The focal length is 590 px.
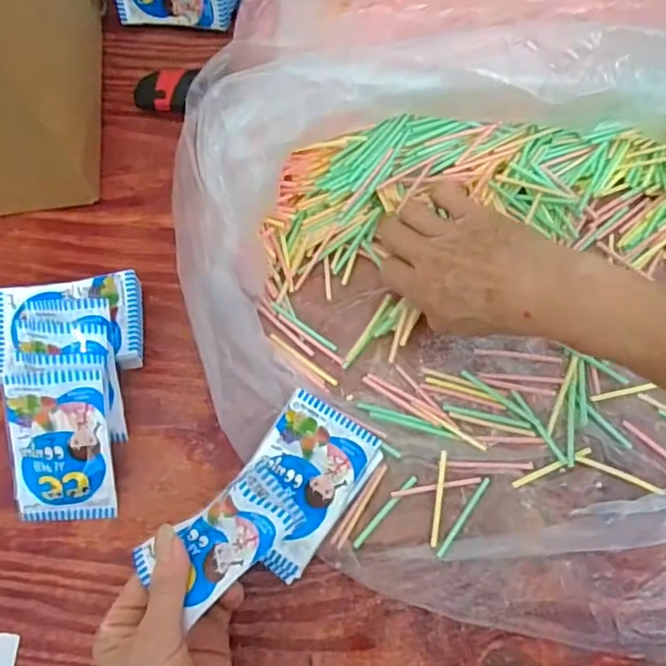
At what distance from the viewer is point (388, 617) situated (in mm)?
386

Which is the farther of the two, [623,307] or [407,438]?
[407,438]

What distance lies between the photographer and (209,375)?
42.3 cm

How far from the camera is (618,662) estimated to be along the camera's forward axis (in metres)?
0.369

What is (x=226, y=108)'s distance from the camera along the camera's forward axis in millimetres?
377

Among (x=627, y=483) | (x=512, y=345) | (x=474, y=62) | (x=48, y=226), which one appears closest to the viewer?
(x=474, y=62)

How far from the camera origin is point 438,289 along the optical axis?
389 mm

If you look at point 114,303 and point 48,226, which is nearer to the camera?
point 114,303

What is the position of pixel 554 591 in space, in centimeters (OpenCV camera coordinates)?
(14.3, 16.7, 38.4)

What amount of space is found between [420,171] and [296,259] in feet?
0.401

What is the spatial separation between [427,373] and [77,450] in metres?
0.251

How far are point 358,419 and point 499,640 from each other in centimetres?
16.7

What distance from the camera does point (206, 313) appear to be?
0.426 m

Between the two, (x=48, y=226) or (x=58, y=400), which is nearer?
(x=58, y=400)

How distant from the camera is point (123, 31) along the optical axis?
57.3cm

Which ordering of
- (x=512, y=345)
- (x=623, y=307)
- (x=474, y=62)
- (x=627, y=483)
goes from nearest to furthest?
(x=623, y=307) → (x=474, y=62) → (x=627, y=483) → (x=512, y=345)

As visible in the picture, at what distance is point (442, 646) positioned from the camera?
378 millimetres

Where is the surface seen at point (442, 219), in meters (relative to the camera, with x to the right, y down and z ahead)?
(0.076, -0.078, 0.410)

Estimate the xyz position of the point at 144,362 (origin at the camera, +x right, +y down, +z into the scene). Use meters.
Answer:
(-0.144, 0.023, 0.452)

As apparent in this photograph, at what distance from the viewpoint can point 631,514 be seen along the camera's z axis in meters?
0.391

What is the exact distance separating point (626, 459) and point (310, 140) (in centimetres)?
30.7

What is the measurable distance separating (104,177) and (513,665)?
0.484 m
